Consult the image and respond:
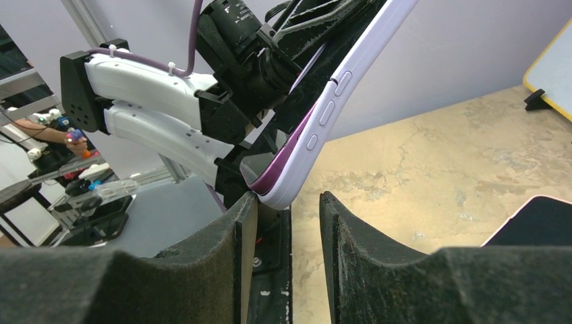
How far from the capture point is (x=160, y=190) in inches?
29.85

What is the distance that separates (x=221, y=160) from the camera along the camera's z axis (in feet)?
1.343

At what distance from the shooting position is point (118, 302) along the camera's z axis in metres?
0.035

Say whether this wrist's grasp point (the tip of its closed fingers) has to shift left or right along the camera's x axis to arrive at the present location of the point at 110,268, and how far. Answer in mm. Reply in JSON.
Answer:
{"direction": "left", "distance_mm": 20}

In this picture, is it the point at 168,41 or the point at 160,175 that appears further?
the point at 160,175

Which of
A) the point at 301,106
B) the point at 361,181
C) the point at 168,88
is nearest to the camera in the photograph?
the point at 301,106

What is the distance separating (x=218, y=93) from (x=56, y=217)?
110.5 cm

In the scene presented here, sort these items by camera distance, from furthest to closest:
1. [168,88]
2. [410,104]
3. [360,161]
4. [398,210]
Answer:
[410,104], [360,161], [398,210], [168,88]

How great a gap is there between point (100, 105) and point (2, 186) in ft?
9.091

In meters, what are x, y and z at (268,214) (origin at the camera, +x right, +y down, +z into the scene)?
(-0.037, 0.075, 0.463)

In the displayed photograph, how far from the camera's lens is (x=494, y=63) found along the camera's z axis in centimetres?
62.6

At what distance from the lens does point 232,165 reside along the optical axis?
40.6 cm

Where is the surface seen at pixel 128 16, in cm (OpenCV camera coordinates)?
(-33.0, -30.4, 58.7)

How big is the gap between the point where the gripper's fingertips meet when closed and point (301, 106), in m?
0.047

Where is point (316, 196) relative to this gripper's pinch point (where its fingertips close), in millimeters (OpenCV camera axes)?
(48, 38, 387)

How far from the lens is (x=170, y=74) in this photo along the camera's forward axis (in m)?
0.372

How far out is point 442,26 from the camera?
1.939ft

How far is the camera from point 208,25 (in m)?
0.283

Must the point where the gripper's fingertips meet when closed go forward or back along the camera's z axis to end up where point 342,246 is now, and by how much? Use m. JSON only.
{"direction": "back", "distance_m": 0.066}

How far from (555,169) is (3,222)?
2673 mm

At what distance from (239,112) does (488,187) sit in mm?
365

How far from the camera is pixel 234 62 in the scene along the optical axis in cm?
29.8

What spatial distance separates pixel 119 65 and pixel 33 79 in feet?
2.606

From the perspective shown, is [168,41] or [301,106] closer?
[301,106]

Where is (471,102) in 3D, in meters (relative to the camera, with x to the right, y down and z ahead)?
(0.390, -0.138, 0.627)

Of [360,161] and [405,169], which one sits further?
[360,161]

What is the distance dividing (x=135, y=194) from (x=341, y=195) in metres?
0.579
